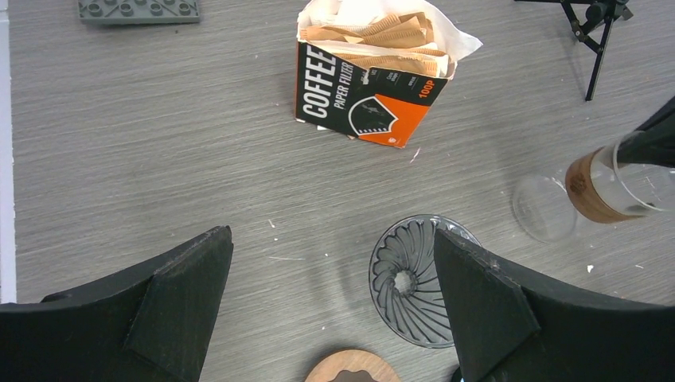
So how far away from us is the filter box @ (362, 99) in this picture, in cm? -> 33.8 centimeters
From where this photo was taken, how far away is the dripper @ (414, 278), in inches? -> 14.0 inches
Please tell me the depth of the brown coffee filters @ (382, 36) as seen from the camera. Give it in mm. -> 287 millimeters
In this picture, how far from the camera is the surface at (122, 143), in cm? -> 37.4 centimeters
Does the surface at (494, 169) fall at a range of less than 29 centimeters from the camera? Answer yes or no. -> no
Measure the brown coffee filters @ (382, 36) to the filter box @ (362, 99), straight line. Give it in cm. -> 6.6 centimeters
